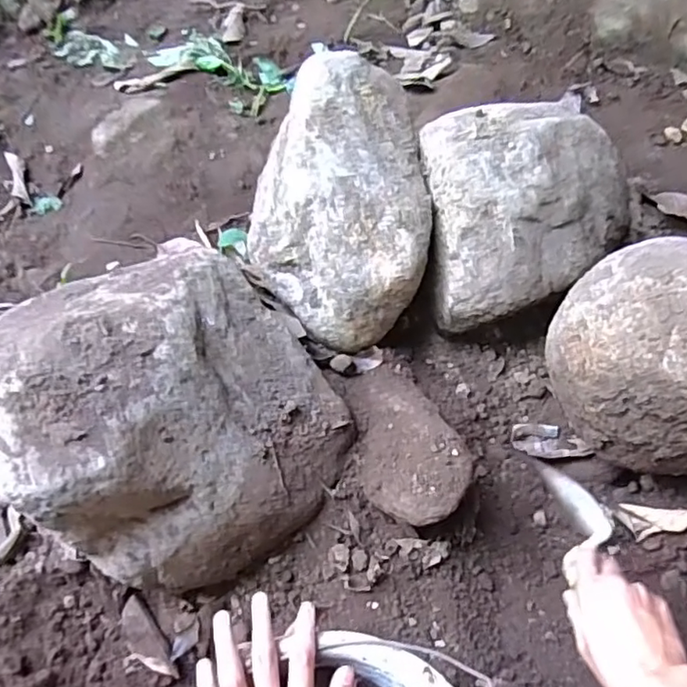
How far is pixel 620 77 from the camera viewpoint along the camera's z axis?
78.3 centimetres

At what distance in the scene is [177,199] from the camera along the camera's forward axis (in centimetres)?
86.0

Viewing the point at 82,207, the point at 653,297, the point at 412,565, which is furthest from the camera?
the point at 82,207

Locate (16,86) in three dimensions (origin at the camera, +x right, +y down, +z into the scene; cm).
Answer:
(-47.6, -37.5, 94.8)

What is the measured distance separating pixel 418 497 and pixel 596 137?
41.8cm

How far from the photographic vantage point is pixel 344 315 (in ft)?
2.073

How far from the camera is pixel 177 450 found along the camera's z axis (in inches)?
20.63

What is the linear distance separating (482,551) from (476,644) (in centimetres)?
9.2

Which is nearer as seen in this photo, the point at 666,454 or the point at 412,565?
the point at 666,454

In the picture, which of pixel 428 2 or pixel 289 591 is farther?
pixel 428 2

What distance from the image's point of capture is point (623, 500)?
2.046ft

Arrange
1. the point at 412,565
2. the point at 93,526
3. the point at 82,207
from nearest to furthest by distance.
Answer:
1. the point at 93,526
2. the point at 412,565
3. the point at 82,207

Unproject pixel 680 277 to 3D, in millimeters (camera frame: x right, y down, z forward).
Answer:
(274, -53, 468)

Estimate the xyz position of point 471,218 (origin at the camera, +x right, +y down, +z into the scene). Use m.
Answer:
(0.129, -0.124, 0.593)

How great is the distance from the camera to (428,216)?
620 millimetres

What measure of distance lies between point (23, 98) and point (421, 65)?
586mm

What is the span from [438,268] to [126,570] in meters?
0.425

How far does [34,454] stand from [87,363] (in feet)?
0.258

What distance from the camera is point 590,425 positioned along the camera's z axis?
55.0cm

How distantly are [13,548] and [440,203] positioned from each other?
1.864 feet

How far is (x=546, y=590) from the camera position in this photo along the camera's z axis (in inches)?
24.02

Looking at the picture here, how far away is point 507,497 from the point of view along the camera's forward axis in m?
0.641
